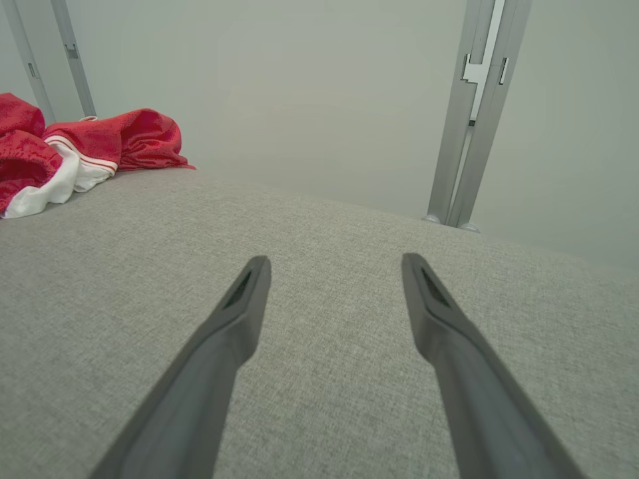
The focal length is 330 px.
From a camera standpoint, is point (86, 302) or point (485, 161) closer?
point (86, 302)

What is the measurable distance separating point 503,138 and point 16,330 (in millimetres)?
586

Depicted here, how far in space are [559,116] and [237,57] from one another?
1.865ft

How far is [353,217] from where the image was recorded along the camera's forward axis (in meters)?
0.306

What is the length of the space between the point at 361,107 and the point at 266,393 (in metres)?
0.534

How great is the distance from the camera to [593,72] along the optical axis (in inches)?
16.06

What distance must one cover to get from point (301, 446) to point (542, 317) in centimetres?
15.4

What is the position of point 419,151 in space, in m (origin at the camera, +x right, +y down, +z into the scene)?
(0.173, -0.152, 0.562)

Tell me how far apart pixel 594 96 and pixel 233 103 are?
0.627 m

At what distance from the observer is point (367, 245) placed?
255 mm

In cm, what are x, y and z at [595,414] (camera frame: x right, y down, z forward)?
(11.9, 7.6, 13.5)

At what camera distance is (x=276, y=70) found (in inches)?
24.34

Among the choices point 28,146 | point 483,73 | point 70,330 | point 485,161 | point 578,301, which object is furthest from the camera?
point 485,161

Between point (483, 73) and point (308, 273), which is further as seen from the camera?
point (483, 73)

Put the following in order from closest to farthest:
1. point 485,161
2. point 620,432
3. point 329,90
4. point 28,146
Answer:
point 620,432 → point 28,146 → point 485,161 → point 329,90

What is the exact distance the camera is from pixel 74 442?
125 millimetres

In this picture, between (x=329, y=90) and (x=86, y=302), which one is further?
(x=329, y=90)

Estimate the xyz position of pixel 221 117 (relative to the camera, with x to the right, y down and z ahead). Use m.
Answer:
(-0.218, -0.272, 0.731)

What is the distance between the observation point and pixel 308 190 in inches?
27.77

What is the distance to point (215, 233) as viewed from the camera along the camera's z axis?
0.862 feet

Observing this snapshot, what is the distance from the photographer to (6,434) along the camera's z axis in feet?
0.416

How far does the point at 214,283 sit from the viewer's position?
207 mm

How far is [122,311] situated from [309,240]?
0.133 metres
